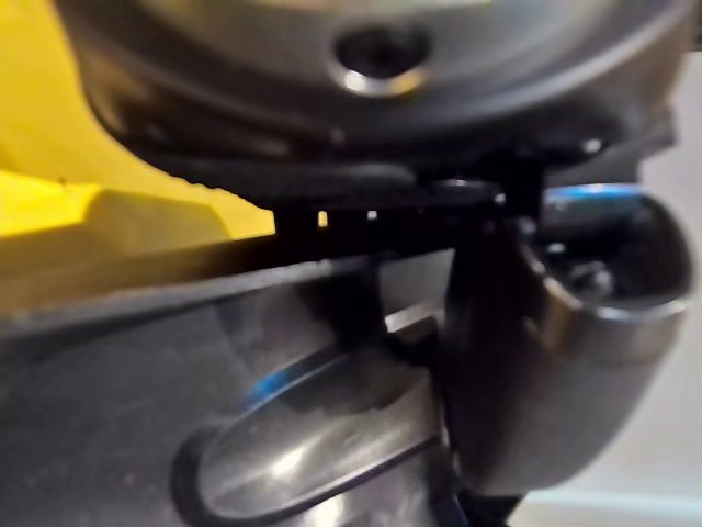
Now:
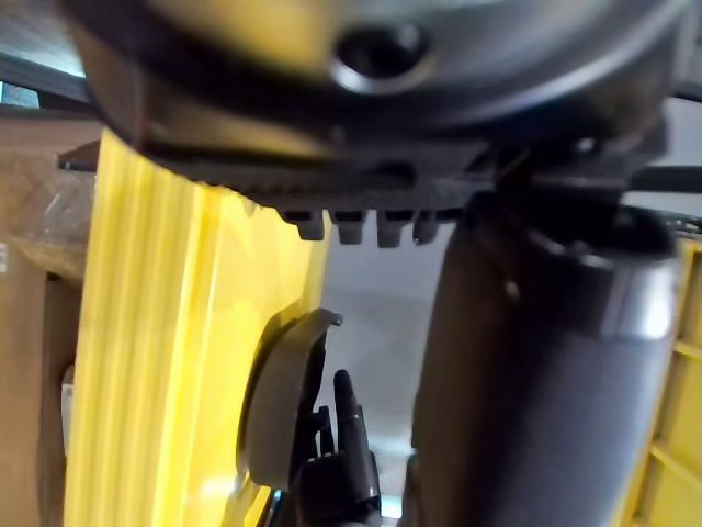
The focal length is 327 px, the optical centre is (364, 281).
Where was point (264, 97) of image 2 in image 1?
on the gripper
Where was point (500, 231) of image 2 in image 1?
on the gripper
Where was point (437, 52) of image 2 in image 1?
on the gripper
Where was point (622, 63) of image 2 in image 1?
on the gripper
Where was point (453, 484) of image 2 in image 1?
on the gripper
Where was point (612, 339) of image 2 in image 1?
moved
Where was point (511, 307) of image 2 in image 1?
on the gripper
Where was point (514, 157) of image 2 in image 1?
on the gripper
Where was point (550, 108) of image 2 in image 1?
on the gripper
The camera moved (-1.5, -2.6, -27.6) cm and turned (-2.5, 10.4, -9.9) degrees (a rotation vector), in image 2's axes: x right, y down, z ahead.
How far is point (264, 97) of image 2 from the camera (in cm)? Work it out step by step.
Same point in image 1: it moves with the camera, so can't triangulate
Depth: about 4.5 cm
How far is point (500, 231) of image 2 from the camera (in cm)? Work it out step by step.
Same point in image 1: it moves with the camera, so can't triangulate
Depth: about 4.9 cm
